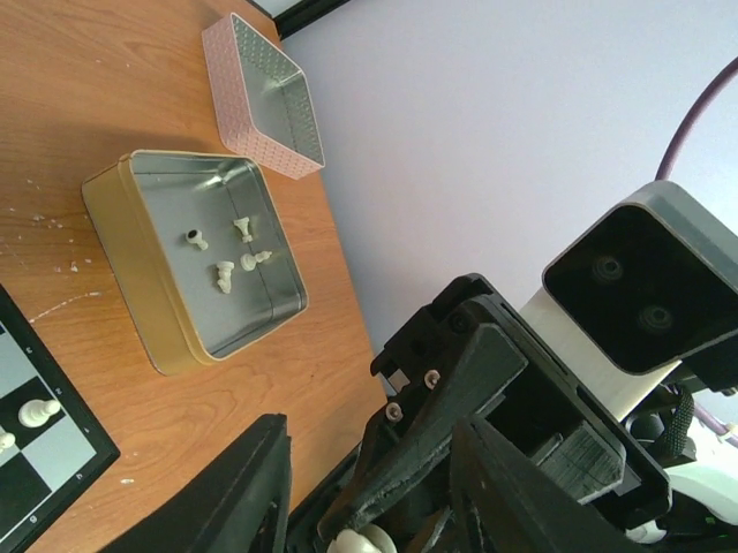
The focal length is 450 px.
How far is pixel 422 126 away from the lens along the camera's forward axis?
0.77 m

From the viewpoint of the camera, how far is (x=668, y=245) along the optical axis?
0.376 feet

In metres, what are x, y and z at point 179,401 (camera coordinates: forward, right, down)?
(0.384, -0.159, 0.106)

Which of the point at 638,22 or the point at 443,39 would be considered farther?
the point at 443,39

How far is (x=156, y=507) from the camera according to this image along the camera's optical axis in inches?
13.28

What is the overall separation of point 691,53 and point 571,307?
27.41 inches

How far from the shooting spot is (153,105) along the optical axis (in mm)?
460

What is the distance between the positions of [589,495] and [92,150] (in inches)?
16.68

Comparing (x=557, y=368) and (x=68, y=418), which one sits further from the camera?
(x=68, y=418)

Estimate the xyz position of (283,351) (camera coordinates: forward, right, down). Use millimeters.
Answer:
(535, -98, 88)

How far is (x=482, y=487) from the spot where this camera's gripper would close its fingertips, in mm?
29

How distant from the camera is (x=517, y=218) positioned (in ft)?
2.39

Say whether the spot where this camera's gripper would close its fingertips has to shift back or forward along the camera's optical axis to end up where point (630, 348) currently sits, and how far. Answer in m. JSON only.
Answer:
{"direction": "forward", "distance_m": 0.037}

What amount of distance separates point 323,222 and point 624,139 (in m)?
0.47

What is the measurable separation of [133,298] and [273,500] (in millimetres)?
322

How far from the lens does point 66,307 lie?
12.64 inches

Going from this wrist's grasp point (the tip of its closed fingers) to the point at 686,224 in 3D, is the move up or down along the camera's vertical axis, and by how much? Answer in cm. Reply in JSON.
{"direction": "up", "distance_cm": 4.9}

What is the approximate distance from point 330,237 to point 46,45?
0.44 m

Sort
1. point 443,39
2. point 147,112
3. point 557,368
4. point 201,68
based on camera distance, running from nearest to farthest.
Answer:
point 557,368 → point 147,112 → point 201,68 → point 443,39

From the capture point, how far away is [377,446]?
0.469ft

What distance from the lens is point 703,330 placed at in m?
0.12

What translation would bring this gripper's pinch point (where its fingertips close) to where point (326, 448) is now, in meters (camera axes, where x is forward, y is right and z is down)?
(0.464, -0.049, 0.178)

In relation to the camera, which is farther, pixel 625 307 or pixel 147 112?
pixel 147 112

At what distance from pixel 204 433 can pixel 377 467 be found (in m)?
0.34

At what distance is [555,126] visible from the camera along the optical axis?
698 mm

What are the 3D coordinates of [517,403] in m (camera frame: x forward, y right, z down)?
(0.150, 0.051, 0.042)

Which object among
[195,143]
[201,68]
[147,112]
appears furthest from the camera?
[201,68]
